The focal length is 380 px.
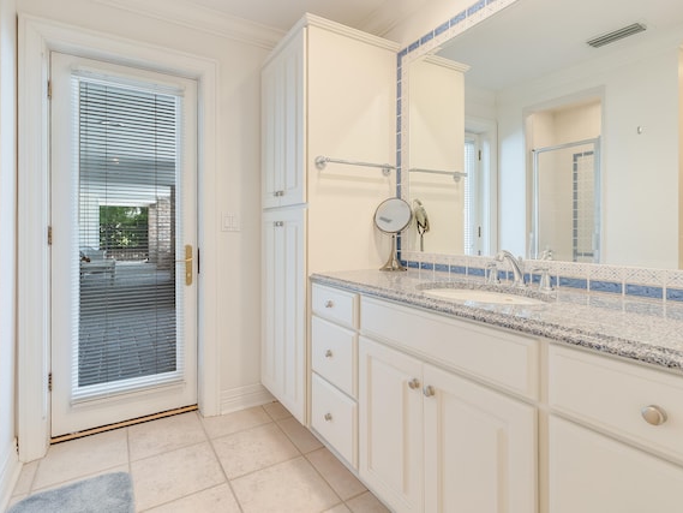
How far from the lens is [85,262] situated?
199 centimetres

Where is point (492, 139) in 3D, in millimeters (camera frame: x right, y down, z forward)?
(671, -518, 1697)

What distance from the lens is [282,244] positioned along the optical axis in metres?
2.04

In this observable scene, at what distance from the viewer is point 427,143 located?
1.99 m

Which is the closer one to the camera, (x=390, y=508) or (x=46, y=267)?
(x=390, y=508)

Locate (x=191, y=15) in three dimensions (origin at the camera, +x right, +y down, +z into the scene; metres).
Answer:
(-0.86, -1.37, 2.11)

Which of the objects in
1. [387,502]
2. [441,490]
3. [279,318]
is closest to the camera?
[441,490]

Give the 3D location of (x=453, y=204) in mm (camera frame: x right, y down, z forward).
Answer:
(551, -256, 1883)

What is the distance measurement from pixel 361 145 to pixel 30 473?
7.24ft

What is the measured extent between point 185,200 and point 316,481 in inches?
65.1

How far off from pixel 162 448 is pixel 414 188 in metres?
1.87

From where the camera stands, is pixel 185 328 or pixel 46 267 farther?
pixel 185 328

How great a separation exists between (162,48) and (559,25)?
192cm

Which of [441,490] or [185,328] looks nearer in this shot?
[441,490]

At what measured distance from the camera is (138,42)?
6.50ft

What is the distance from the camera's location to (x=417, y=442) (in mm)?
1197

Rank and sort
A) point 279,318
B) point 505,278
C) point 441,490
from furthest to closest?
1. point 279,318
2. point 505,278
3. point 441,490

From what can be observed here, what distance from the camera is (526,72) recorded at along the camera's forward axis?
1536 mm

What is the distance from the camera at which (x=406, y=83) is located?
207cm

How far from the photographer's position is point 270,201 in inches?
85.9

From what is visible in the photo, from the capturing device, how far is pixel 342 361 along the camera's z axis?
157cm

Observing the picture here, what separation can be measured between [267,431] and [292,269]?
0.93m

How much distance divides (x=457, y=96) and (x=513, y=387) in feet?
4.73
